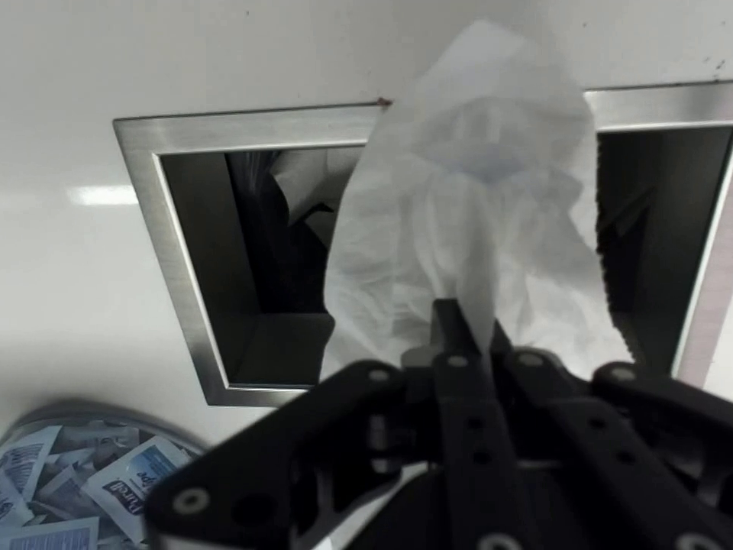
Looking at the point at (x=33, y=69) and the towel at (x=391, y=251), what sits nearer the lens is the towel at (x=391, y=251).
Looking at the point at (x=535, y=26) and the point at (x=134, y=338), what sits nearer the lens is the point at (x=535, y=26).
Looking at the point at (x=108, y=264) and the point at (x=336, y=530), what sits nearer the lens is the point at (x=336, y=530).
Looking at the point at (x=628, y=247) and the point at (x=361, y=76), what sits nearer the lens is the point at (x=361, y=76).
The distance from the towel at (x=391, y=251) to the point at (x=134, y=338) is 22.9cm.
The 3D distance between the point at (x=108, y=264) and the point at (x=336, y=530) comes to 25.2cm.
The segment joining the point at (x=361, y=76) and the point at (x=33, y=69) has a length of 15.1cm.
